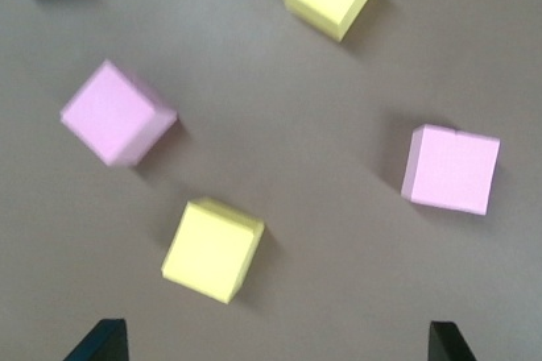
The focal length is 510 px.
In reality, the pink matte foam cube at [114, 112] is 8 cm wide.
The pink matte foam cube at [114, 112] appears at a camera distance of 43 cm.
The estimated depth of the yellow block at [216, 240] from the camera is 42 cm.
